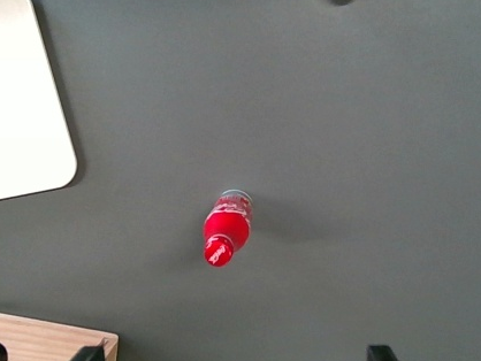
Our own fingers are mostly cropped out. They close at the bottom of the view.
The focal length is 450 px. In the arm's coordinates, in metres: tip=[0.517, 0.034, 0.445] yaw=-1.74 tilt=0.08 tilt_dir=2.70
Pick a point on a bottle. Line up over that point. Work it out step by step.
Bottle: pixel (227, 224)
Spot straight below the gripper: (261, 171)
Gap right in the image ~ -0.034 m
Gap up in the image ~ -0.037 m
Image right, in the arm's axes = (cos(yaw), sin(yaw)) = (cos(-1.74), sin(-1.74)) = (-0.168, -0.986)
Image up, in the arm's axes = (-sin(yaw), cos(yaw)) = (0.986, -0.168)
Move = gap right * image right + gap up * image up = -0.034 * (-0.168, -0.986) + (-0.037) * (0.986, -0.168) = (-0.031, 0.040) m
Target = tip + move = (0.517, 0.034) + (-0.031, 0.040) = (0.486, 0.074) m
Distance to move = sqrt((-0.031)**2 + 0.040**2) = 0.051 m
Lined up before the move (within 0.02 m)? 0.051 >= 0.02, so no
